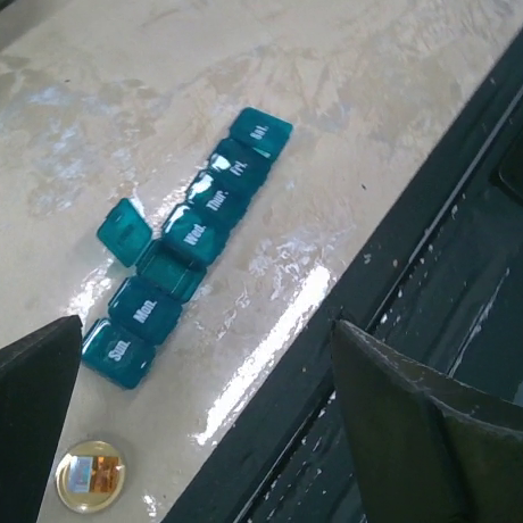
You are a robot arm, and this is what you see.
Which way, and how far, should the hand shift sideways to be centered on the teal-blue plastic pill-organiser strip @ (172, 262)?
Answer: 2.6 centimeters left
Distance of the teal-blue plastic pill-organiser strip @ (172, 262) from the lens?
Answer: approx. 27.5 centimeters
